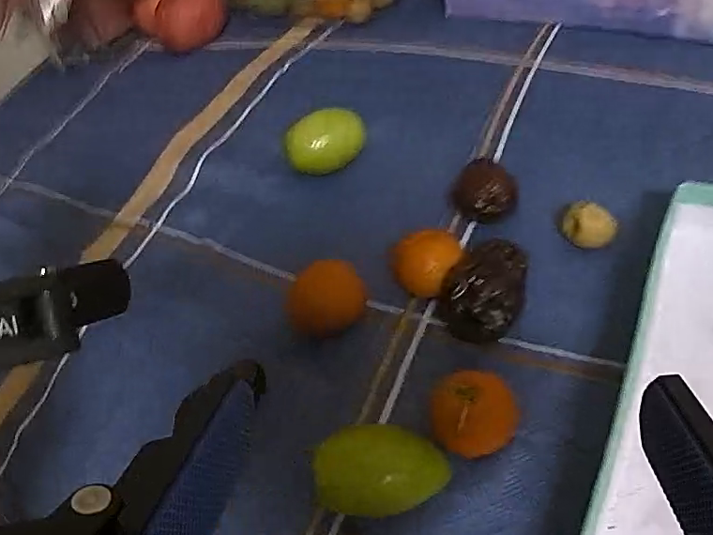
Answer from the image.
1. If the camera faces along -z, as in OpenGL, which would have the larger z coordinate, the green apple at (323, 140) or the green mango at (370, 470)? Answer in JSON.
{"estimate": "the green mango"}
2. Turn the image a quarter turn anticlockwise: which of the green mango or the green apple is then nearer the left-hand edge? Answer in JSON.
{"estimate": "the green apple"}
